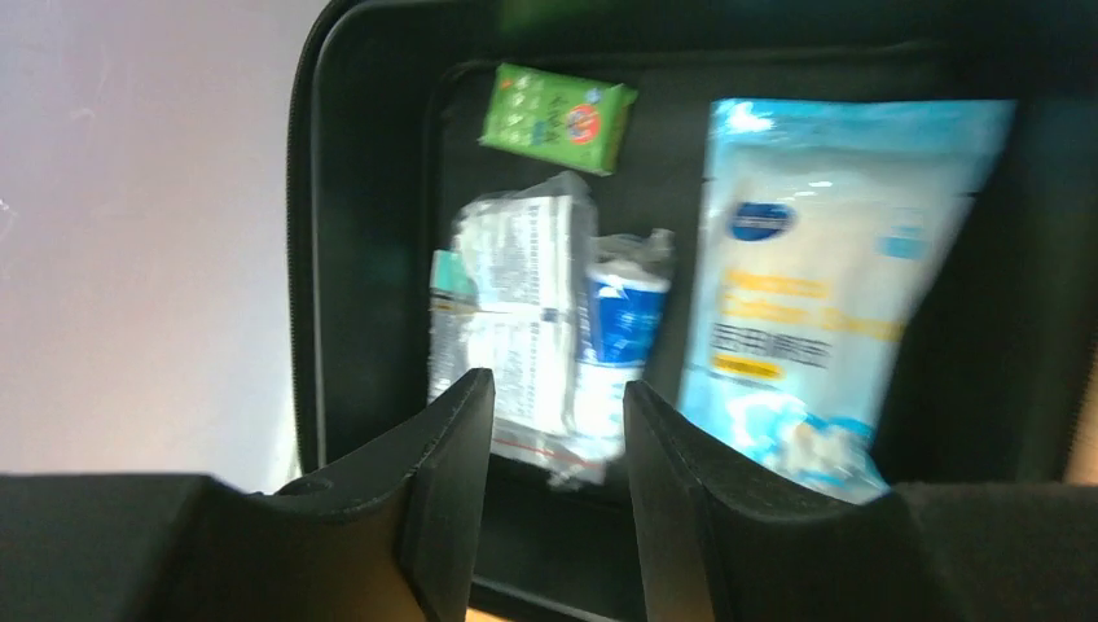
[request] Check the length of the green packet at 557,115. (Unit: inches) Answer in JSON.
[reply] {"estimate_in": 2.3}
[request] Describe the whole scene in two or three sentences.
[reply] A dark, open container holds a small green box, some items in clear plastic wrapping, and a pale blue and white pouch. Two black gripper fingers reach in from the bottom of the view. A pale, plain surface fills the area to the left of the container.
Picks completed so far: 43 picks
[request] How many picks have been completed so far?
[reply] 43 picks
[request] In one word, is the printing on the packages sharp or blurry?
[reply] Blurry
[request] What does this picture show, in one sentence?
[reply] It shows a gripper's black fingers above a dark open container with several packaged items inside.
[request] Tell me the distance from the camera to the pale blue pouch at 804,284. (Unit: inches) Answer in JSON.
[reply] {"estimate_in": 8.3}
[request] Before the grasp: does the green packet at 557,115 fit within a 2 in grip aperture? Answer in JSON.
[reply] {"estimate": true}
